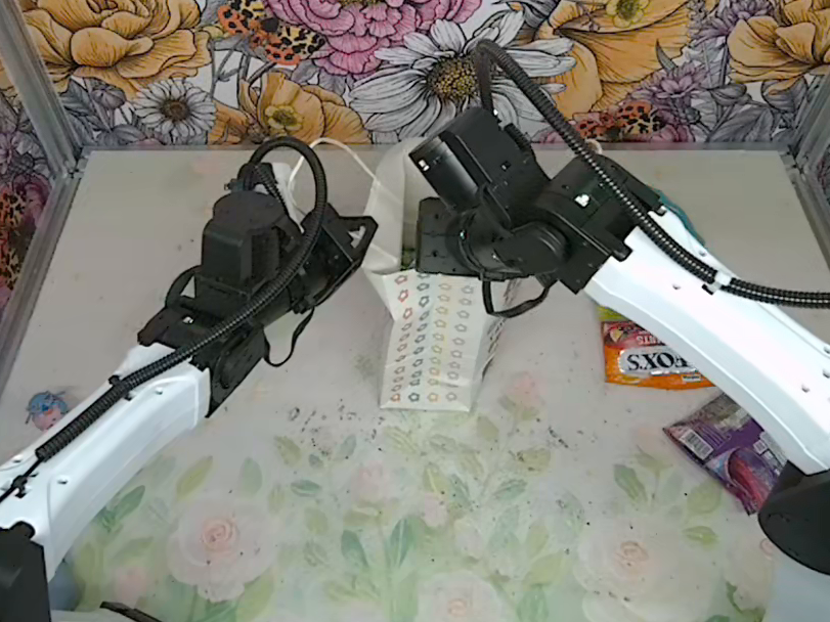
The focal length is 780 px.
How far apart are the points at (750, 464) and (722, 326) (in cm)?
49.5
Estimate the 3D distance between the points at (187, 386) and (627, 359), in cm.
60.1
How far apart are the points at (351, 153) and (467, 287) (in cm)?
18.1
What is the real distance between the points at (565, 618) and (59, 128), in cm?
98.7
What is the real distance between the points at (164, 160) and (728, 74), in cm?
88.7
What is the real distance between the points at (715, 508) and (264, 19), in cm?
84.7
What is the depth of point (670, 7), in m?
1.090
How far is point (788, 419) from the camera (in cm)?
46.9
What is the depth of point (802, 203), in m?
1.195
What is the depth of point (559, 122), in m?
0.485
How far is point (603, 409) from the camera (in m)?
0.967
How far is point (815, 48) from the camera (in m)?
1.143
